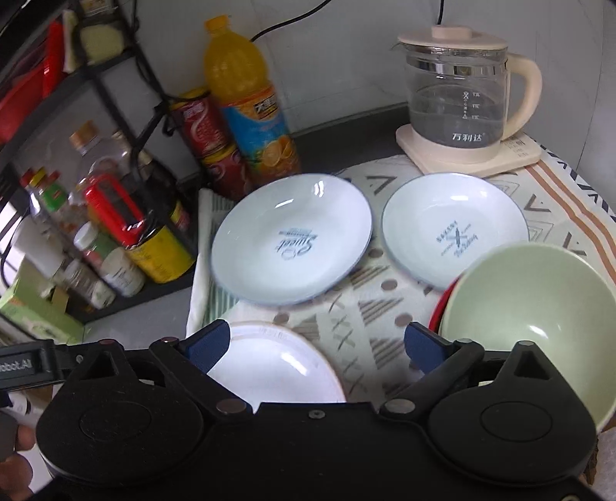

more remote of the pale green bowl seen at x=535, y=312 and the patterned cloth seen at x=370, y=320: The patterned cloth.
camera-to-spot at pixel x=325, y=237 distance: 0.367m.
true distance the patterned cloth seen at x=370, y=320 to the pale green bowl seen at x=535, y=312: 0.166m.
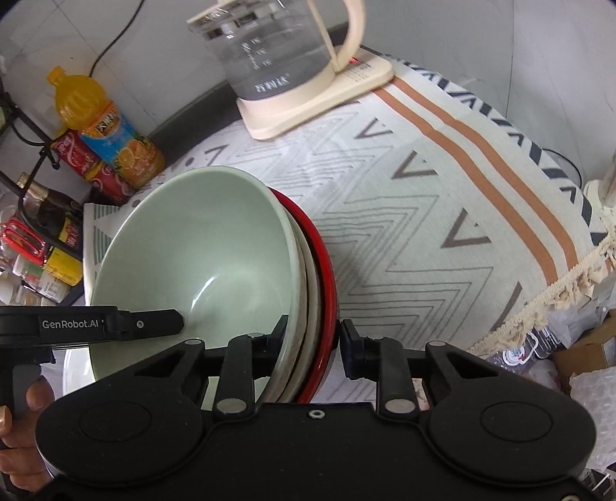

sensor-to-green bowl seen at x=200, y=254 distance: 0.187m.
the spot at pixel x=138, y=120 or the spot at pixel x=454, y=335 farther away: The spot at pixel x=138, y=120.
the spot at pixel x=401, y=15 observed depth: 0.434m.
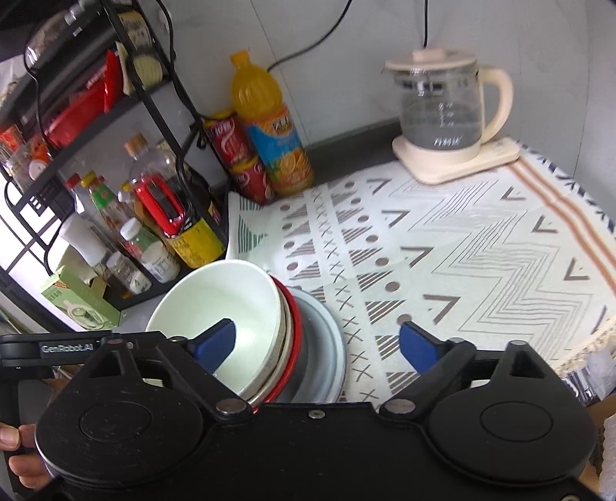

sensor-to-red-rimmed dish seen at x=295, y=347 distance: 0.221m.
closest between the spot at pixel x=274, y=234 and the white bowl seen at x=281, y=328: The white bowl seen at x=281, y=328.
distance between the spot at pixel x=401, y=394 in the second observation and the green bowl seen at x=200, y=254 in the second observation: 0.164m.
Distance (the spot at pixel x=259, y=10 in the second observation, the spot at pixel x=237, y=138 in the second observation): 0.199m.
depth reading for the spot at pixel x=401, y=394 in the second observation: 0.062m.
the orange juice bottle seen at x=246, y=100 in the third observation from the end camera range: 0.327m.
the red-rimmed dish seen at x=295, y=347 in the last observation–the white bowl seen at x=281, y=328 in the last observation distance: 0.022m.
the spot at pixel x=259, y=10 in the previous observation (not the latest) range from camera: 0.227m.
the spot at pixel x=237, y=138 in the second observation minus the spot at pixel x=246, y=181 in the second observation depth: 0.259m.
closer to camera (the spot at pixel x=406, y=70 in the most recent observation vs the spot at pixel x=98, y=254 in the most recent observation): The spot at pixel x=406, y=70 in the most recent observation.
